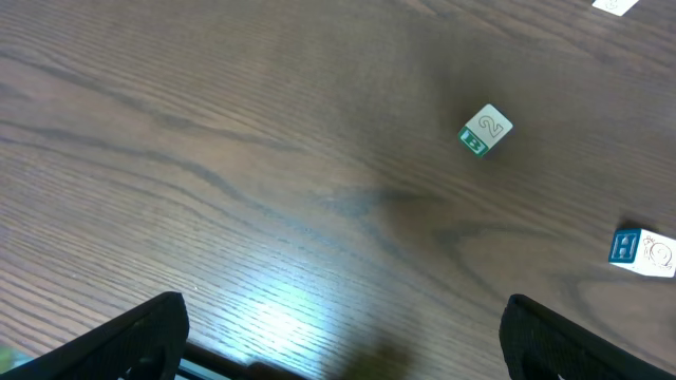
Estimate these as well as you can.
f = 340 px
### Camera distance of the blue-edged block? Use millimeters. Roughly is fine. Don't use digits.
Two hundred sixty-nine millimetres.

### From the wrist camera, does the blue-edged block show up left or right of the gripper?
Right.

